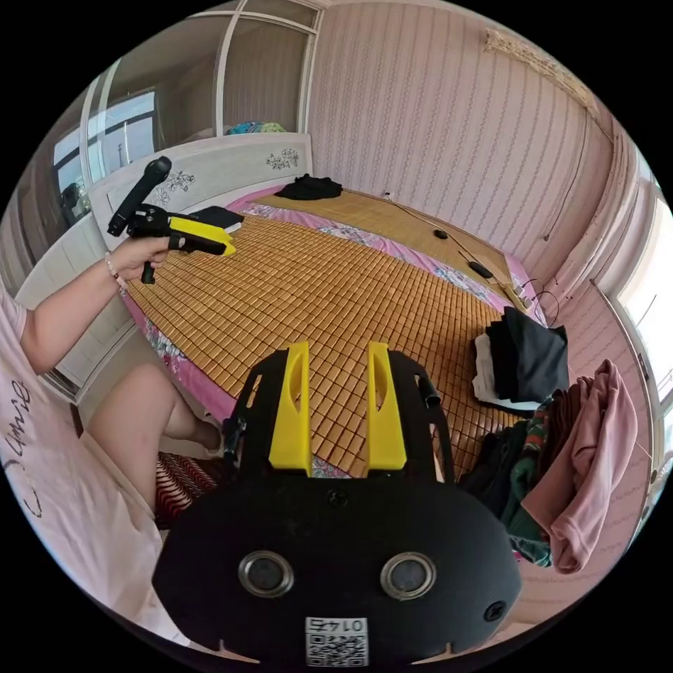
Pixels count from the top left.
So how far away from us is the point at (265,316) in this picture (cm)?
Around 56.5 cm.

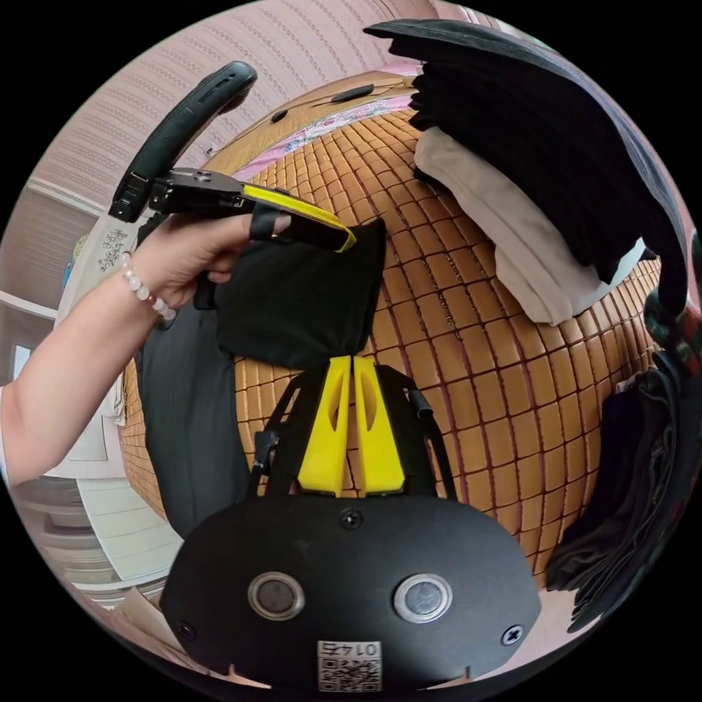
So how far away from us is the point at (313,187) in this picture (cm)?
Around 26.0 cm.

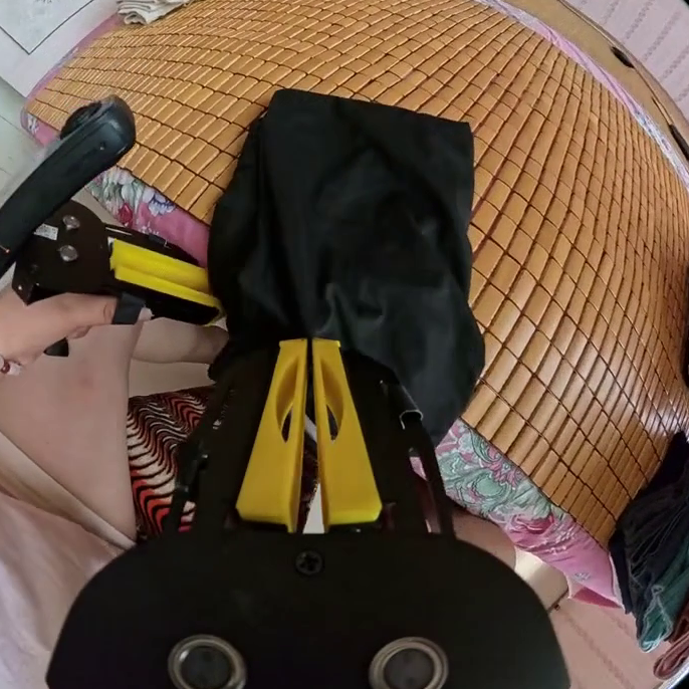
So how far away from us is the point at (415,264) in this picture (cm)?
Around 23.4 cm.

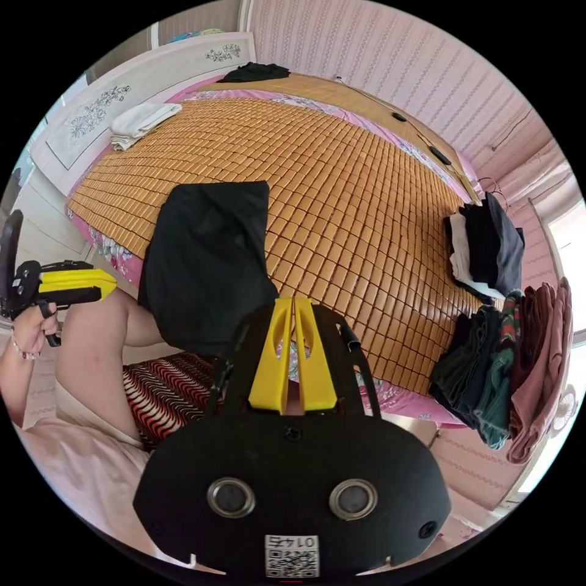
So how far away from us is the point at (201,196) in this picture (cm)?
Around 29.9 cm.

